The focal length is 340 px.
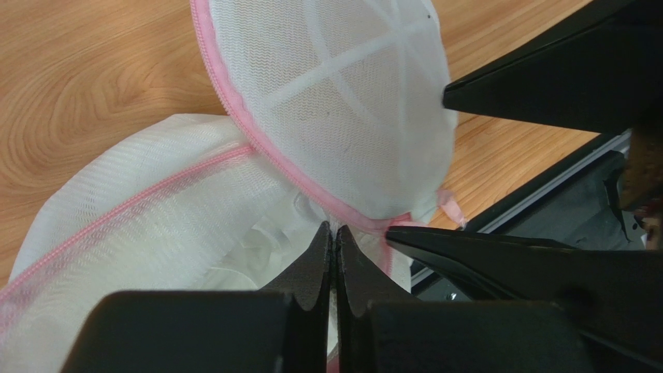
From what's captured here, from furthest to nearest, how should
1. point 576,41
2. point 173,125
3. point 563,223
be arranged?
point 563,223 > point 173,125 > point 576,41

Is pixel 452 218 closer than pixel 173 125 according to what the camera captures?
No

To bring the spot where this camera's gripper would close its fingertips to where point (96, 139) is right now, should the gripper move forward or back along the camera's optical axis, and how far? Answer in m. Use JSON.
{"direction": "forward", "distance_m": 0.019}

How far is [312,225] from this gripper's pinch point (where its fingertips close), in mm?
19

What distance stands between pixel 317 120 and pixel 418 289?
172 mm

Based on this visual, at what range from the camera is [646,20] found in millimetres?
101

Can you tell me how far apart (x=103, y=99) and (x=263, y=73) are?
10.4cm

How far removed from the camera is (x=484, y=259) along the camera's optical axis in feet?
0.326

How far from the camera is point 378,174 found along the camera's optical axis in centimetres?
14.3

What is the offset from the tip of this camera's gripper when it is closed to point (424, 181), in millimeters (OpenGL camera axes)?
(44, 23, -14)

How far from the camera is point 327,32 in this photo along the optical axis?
0.415 feet

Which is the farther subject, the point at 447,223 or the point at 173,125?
the point at 447,223

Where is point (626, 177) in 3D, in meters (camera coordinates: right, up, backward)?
(0.116, 0.005, -0.133)

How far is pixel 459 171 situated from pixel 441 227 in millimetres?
42

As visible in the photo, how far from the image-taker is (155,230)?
14.4 cm

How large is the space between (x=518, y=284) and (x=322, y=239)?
2.47 inches

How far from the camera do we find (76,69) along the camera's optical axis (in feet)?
0.526

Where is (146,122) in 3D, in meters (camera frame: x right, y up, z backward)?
(-0.099, 0.035, -0.174)

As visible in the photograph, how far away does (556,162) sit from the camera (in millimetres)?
266

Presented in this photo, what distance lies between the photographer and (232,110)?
0.367ft

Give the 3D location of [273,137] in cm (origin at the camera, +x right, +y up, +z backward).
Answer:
(-2.2, 1.8, -11.8)

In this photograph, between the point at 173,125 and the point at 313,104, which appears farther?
the point at 173,125

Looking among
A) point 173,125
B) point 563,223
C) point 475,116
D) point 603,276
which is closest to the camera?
point 603,276

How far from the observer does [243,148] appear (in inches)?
5.92

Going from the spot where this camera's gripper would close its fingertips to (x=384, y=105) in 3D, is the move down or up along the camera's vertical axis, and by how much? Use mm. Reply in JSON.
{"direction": "up", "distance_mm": 55}
